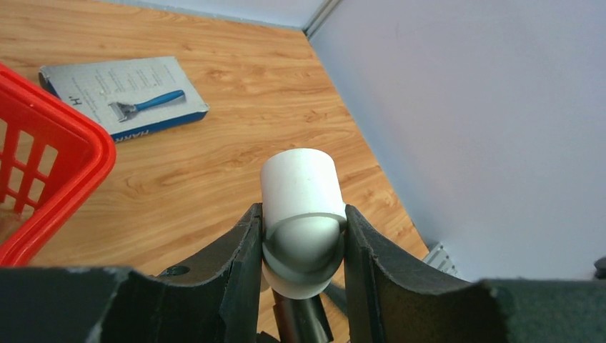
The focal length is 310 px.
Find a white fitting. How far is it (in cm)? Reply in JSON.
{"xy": [304, 209], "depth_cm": 11.3}
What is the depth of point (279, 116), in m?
0.670
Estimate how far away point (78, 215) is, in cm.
36.8
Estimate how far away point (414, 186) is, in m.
0.841
